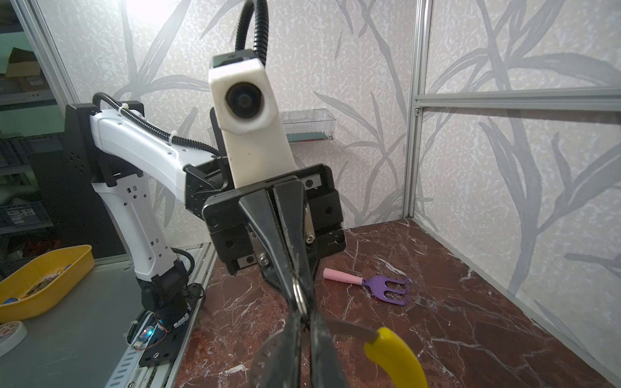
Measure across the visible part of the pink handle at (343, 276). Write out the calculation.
Actual span: about 10.2 cm
Edges: (323, 272), (362, 281)
Span in the image = sqrt((362 - 323)^2 + (281 - 272)^2) = 40 px
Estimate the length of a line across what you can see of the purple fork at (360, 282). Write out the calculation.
Actual span: about 20.1 cm
Edges: (323, 273), (404, 293)
Span in the image = sqrt((404 - 323)^2 + (293 - 273)^2) = 83 px
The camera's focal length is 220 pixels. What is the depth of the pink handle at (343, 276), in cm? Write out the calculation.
Distance from the camera = focal length * actual span / span in the image = 220 * 10.2 / 40 = 56.1 cm
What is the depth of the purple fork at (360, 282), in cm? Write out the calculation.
Distance from the camera = focal length * actual span / span in the image = 220 * 20.1 / 83 = 53.3 cm
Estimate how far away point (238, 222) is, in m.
0.16
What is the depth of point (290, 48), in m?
0.65
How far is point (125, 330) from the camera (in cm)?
51.5
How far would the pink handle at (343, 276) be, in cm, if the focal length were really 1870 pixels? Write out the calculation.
Distance from the camera = focal length * actual span / span in the image = 1870 * 10.2 / 40 = 476.9 cm
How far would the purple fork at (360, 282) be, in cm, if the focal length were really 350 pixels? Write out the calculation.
Distance from the camera = focal length * actual span / span in the image = 350 * 20.1 / 83 = 84.8 cm
